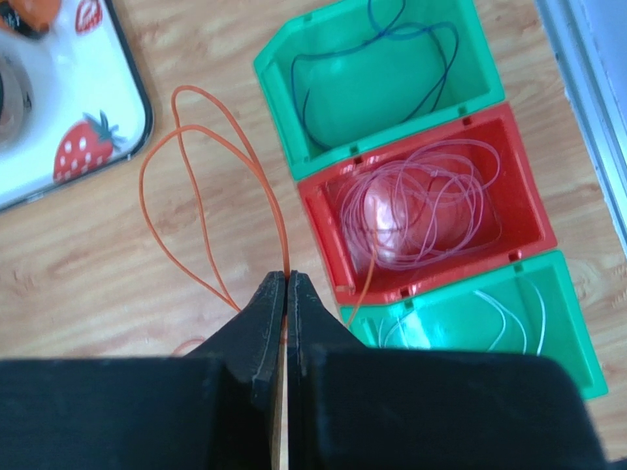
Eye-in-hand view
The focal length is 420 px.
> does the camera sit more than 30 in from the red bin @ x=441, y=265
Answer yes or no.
no
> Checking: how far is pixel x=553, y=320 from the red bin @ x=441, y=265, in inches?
Straight line: 3.8 in.
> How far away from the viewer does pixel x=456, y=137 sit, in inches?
Pixel x=456, y=137 sits about 14.1 in away.
